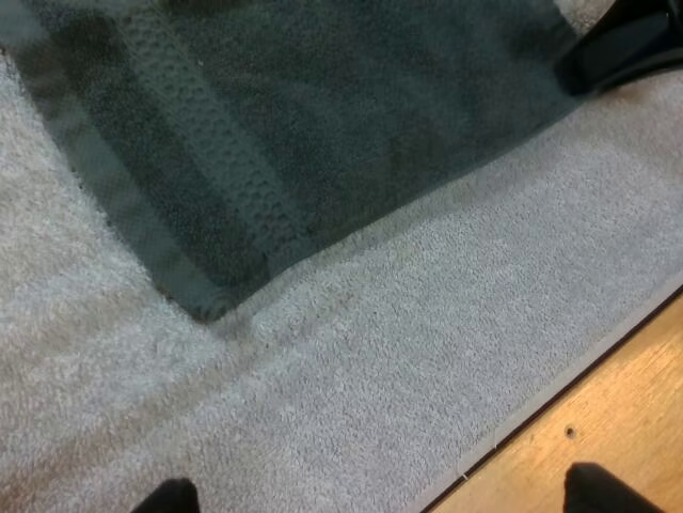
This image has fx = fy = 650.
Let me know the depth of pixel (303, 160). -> The depth is 0.310 m.
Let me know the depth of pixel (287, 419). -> The depth is 0.291 m.
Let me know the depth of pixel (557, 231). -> The depth is 0.365 m.
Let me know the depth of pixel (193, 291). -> The depth is 0.281 m.
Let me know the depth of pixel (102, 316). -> The depth is 0.278 m.
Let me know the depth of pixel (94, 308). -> The depth is 0.278 m.
